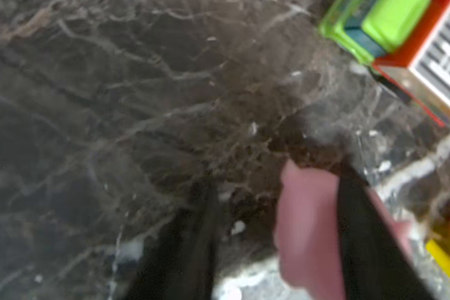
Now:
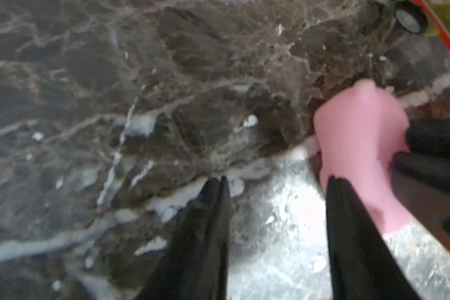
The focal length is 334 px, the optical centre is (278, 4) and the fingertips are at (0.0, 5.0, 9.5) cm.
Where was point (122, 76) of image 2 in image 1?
[106, 207]
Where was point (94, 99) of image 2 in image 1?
[83, 234]
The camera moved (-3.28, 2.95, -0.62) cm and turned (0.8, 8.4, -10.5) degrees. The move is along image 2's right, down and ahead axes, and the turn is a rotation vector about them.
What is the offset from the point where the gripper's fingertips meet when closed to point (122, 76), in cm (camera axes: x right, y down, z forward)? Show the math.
Same point in image 1: (106, 207)
Lens distortion: small
Corrected for the turn = (106, 207) rotated by (-0.8, -8.4, 10.5) degrees = (-3, 191)
Shift in x = -3 - 122 = -125 px
Pixels from centre = -3 - 278 = -281 px
Depth = (focal length * move right - pixels from centre * move ahead) / shift = (334 * (-3.28) - (-281) * (-0.62)) / (-125) = (-1095.52 - 174.22) / (-125) = -1269.74 / (-125) = 10.2 cm
Right of the camera = (x - centre x) * depth / focal length = (122 - 278) * 10.2 / 334 = -4.8 cm
Down from the camera = (y - centre y) * depth / focal length = (76 - 4) * 10.2 / 334 = 2.2 cm
From the fingertips = (right, down, depth) - fingertips = (-4.8, 2.2, 10.2) - (0.0, 5.0, 9.5) = (-4.8, -2.8, 0.7) cm
Between the fingers? no
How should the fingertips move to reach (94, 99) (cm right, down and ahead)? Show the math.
Same point in image 1: (83, 234)
Lens distortion: small
Corrected for the turn = (83, 234) rotated by (-0.8, -8.4, 10.5) degrees = (-38, 219)
Shift in x = -38 - 94 = -132 px
Pixels from centre = -38 - 278 = -316 px
Depth = (focal length * move right - pixels from centre * move ahead) / shift = (334 * (-3.28) - (-316) * (-0.62)) / (-132) = (-1095.52 - 195.92) / (-132) = -1291.44 / (-132) = 9.8 cm
Right of the camera ~ -5.4 cm
Down from the camera ~ 2.6 cm
From the fingertips = (right, down, depth) - fingertips = (-5.4, 2.6, 9.8) - (0.0, 5.0, 9.5) = (-5.4, -2.4, 0.3) cm
Between the fingers? no
